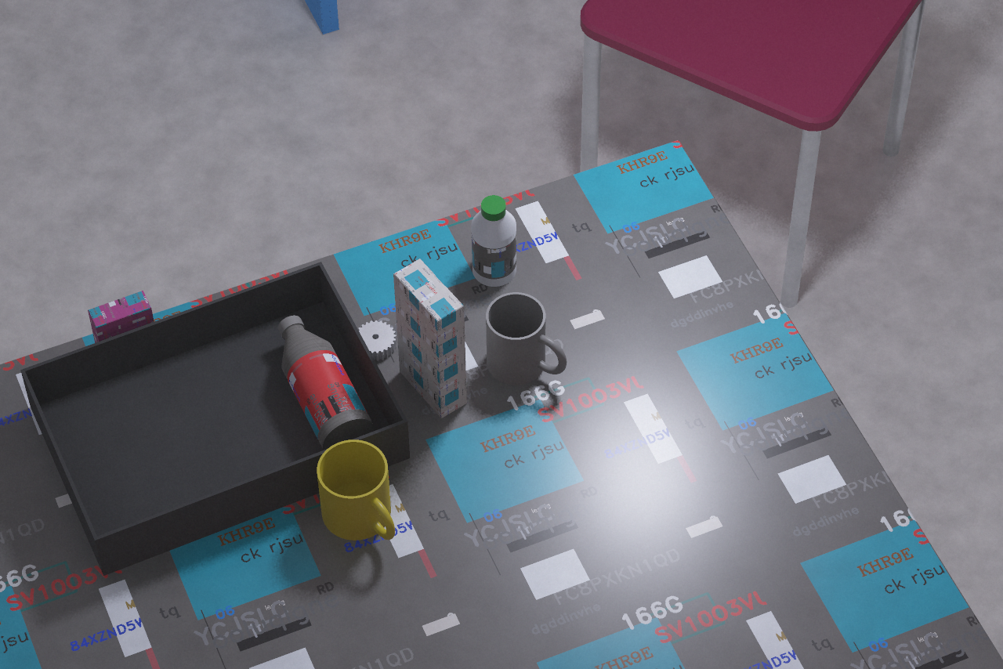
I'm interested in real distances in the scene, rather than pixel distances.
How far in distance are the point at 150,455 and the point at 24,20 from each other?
1.780 m

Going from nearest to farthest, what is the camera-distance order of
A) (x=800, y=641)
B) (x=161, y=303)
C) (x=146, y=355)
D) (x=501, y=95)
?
(x=800, y=641)
(x=146, y=355)
(x=161, y=303)
(x=501, y=95)

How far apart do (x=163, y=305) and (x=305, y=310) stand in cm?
110.3

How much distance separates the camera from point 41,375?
300.2 cm

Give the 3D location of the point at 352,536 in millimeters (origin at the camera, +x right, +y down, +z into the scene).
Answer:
(-171, 231, 2921)

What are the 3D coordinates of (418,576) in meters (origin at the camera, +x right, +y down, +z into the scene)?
(-0.094, 0.274, 2.898)

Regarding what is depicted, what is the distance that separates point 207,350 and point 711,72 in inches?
43.51

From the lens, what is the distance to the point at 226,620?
286.5 centimetres

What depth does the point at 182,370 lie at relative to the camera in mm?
3072

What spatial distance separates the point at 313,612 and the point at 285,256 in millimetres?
1448

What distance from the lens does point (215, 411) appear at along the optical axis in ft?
9.955

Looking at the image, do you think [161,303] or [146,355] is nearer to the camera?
[146,355]

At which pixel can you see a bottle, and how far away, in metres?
[322, 385], 2.976 metres

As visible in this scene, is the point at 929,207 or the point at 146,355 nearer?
the point at 146,355

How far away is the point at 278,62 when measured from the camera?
4.507 metres

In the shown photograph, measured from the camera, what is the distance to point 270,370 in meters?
3.071

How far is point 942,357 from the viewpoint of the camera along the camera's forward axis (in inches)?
161.71

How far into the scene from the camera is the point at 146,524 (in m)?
2.862
